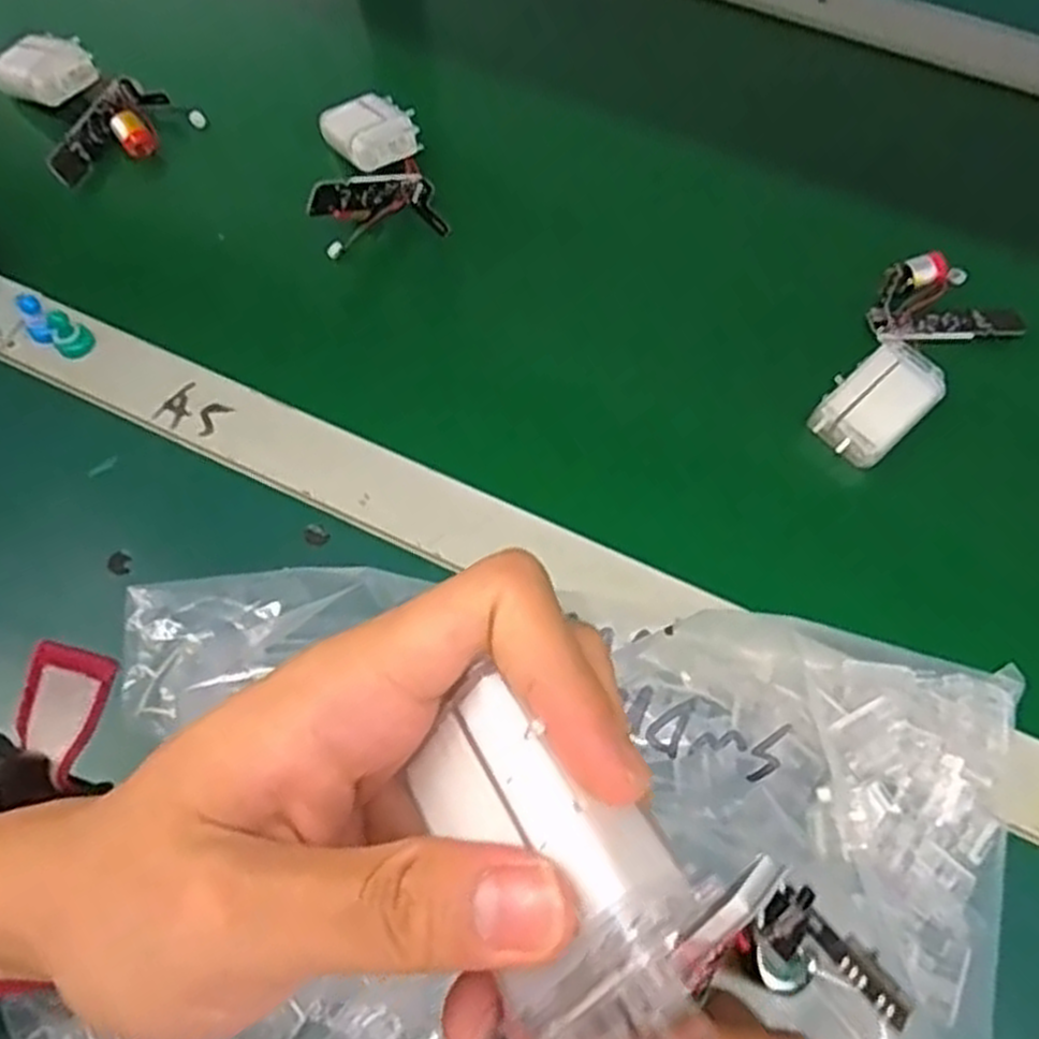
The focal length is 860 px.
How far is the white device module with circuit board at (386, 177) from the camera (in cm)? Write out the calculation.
Endpoints: (320, 115), (448, 234)
True size ≈ 9.6 cm
Size in the image = √((448 - 320)² + (234 - 115)²) = 175 px
Depth = focal length × true size / size in the image = 860 × 9.6 / 175 = 47.2 cm
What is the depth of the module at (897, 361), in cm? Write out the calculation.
Endpoints: (807, 420), (967, 277)
True size ≈ 10.9 cm
Size in the image = √((967 - 807)² + (420 - 277)²) = 215 px
Depth = focal length × true size / size in the image = 860 × 10.9 / 215 = 43.6 cm
